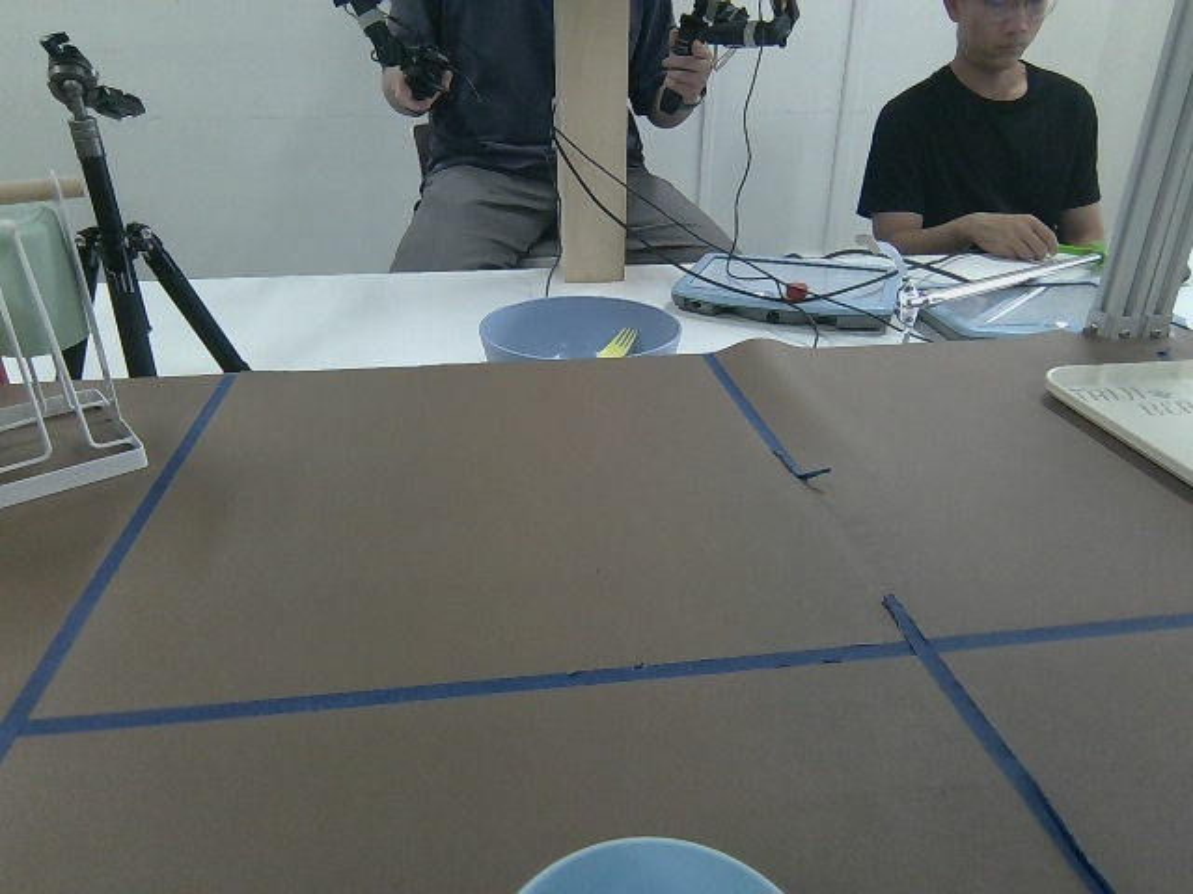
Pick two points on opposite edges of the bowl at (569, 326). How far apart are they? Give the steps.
Real size ≈ 19.7 cm
Edges: (479, 330), (679, 323)
Size in the image = √((679 − 479)² + (330 − 323)²) = 200 px
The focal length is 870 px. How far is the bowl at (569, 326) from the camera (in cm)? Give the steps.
Distance from the camera = focal length × real size ÷ size in the image = 870 × 19.7 ÷ 200 = 85.7 cm
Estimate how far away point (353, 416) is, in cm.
63.6
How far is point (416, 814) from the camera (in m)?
0.32
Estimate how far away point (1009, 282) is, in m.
1.19
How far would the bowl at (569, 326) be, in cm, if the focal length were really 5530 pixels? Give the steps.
Distance from the camera = focal length × real size ÷ size in the image = 5530 × 19.7 ÷ 200 = 544.7 cm
